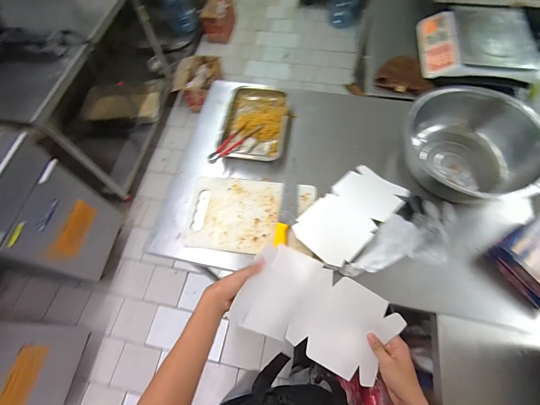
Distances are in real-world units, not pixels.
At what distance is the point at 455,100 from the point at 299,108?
1.513 ft

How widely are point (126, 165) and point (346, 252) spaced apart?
5.252ft

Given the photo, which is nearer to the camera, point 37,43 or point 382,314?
point 382,314

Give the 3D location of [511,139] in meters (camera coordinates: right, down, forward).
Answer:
(0.711, -0.185, 0.809)

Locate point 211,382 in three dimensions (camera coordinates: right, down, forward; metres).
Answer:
(-0.293, 0.895, 1.370)

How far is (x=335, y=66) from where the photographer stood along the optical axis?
8.266 ft

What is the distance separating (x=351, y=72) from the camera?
2.262 m

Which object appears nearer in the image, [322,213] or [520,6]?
[322,213]

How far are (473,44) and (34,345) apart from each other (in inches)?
78.97

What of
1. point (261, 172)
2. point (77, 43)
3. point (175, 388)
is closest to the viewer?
point (175, 388)

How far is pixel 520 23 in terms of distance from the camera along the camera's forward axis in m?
1.019

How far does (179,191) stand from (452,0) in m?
1.280

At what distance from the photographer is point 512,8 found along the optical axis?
105.7cm

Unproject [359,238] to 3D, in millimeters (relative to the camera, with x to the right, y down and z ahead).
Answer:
(240, 96, 736)

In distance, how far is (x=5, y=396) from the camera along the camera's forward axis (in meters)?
0.987

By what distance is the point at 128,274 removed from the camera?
1642mm

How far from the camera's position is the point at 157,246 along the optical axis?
0.796 metres

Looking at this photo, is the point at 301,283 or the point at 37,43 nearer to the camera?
the point at 301,283

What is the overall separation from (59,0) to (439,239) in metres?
2.041

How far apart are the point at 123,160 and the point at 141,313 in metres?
0.962

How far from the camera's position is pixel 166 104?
2.203 metres

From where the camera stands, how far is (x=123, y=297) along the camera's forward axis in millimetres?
1610

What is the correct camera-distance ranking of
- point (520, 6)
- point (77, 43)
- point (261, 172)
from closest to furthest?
point (261, 172), point (520, 6), point (77, 43)
